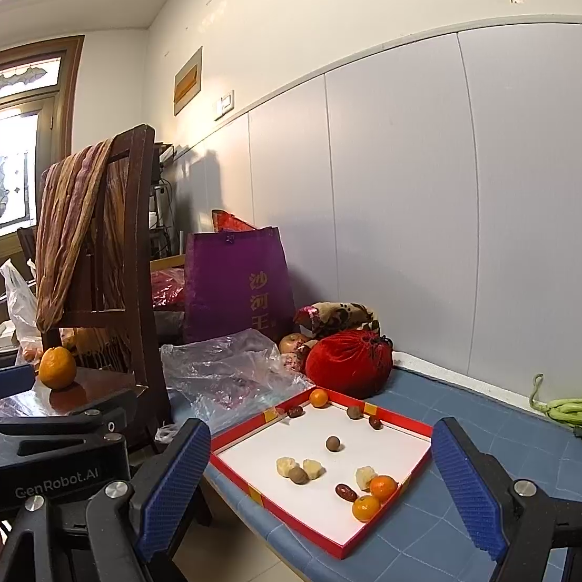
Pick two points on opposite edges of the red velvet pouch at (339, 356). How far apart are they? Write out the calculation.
Actual span ≈ 16.4 cm
Opposite edges: (312, 348), (389, 372)
Span in pixels = √((389 - 312)² + (372 - 348)²) = 81 px
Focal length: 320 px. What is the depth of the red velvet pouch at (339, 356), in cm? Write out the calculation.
Depth = focal length × actual span / span in pixels = 320 × 16.4 / 81 = 64.8 cm
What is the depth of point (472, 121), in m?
0.470
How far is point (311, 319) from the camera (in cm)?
68.4
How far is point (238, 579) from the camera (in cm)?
55.7
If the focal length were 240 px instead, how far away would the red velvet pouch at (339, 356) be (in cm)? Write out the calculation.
Depth = focal length × actual span / span in pixels = 240 × 16.4 / 81 = 48.6 cm
